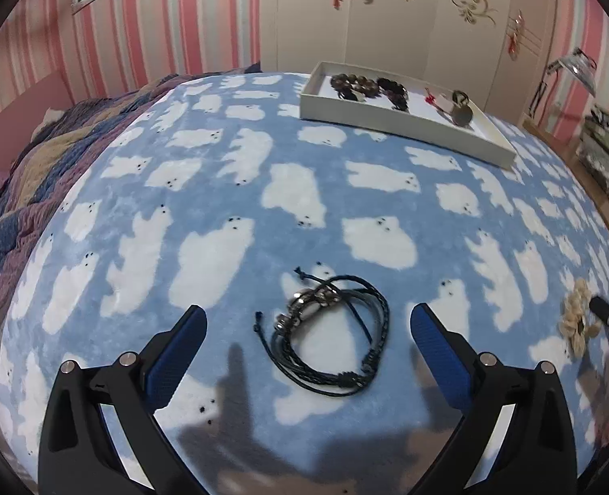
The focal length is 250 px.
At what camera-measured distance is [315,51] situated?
2.905ft

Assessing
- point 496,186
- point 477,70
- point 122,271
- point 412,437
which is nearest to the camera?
point 412,437

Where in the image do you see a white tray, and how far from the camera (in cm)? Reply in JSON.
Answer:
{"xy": [408, 121], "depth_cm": 26.9}

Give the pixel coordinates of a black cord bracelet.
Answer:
(327, 335)

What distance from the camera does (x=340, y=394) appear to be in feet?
0.393

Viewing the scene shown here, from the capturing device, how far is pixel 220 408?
0.112 meters

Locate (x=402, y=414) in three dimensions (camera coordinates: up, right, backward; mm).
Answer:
(-97, 56, -113)

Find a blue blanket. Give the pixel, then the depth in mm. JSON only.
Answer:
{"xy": [235, 141], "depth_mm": 258}

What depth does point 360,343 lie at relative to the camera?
0.140m

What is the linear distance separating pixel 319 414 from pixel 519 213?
0.309 m

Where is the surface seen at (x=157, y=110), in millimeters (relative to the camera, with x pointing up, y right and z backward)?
(235, -256, -328)

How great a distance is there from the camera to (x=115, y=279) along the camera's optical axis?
15.0 centimetres

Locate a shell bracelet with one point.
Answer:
(576, 324)

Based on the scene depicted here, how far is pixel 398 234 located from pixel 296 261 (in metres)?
0.085

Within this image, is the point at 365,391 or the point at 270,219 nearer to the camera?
the point at 365,391

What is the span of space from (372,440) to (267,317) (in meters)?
0.098

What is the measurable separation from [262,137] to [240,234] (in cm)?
14.3

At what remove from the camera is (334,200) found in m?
0.209

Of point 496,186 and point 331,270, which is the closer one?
point 331,270

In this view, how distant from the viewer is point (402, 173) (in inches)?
9.46

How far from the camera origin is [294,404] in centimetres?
11.7
